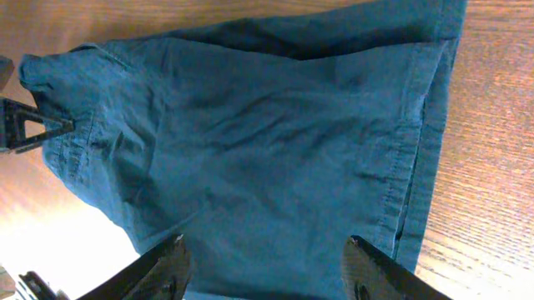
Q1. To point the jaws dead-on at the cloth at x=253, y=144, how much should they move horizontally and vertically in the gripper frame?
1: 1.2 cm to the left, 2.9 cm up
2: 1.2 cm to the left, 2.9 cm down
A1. 2: 1.2 cm to the left, 2.9 cm down

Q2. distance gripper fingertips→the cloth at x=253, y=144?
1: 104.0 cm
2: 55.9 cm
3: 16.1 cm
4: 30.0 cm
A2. 3: 16.1 cm

